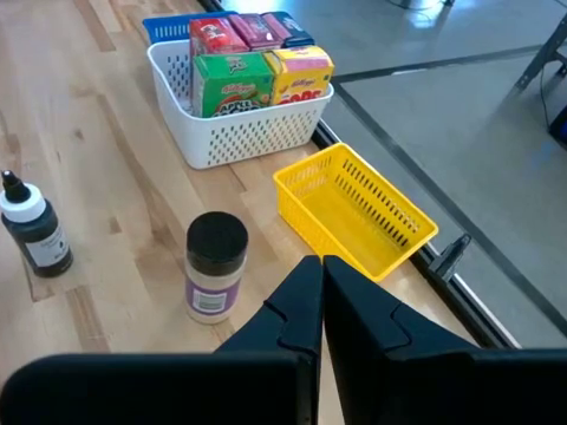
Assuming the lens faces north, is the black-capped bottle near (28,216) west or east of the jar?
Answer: West.
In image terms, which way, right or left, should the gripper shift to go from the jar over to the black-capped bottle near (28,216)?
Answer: Left.
